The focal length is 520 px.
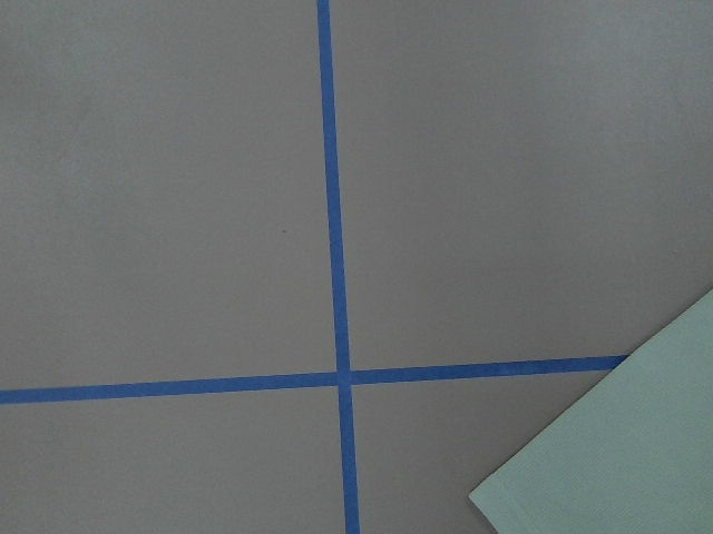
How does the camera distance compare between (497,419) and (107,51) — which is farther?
(107,51)

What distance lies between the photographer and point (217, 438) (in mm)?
380

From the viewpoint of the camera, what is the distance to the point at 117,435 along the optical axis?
0.381 m

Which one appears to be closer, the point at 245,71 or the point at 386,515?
the point at 386,515

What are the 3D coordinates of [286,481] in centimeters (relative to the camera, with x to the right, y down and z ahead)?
(-5.1, 15.3, 37.5)

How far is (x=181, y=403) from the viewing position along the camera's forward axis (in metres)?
0.383

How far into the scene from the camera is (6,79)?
421 mm

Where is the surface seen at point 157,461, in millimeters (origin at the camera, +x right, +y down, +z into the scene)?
(-146, 140, 378)

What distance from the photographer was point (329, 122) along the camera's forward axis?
0.412 metres

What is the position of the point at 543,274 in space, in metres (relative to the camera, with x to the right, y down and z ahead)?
(0.141, 0.003, 0.393)

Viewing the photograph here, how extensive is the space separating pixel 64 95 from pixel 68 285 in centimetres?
15.6

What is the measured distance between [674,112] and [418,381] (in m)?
0.294

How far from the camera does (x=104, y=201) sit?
1.329 ft

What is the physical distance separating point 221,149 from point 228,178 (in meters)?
0.025

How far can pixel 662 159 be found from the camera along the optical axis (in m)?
0.404

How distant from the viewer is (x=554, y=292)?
0.391 meters

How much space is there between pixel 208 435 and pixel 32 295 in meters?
0.174

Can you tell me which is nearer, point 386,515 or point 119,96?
point 386,515

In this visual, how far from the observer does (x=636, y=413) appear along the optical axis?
377 mm

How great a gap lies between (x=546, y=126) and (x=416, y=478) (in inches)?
11.33

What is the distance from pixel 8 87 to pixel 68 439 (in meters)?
0.287
